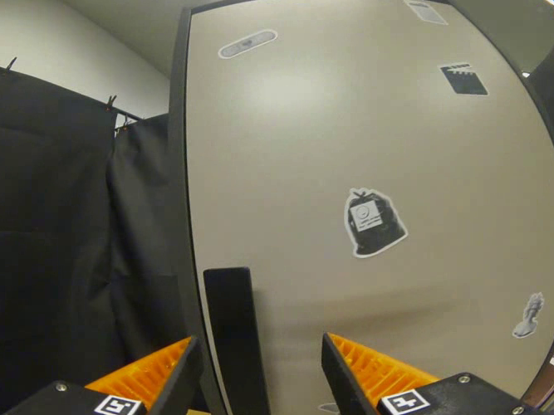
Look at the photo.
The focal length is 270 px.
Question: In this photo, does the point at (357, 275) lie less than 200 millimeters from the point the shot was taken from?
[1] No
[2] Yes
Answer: 2

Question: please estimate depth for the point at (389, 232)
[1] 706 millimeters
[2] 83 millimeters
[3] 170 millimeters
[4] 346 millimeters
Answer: 3

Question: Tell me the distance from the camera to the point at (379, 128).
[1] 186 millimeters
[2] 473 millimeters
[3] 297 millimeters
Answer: 1

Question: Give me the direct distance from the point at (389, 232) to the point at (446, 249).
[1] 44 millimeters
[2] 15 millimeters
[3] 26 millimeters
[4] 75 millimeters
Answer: 1

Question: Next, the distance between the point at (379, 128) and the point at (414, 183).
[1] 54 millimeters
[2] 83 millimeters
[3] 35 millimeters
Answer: 1

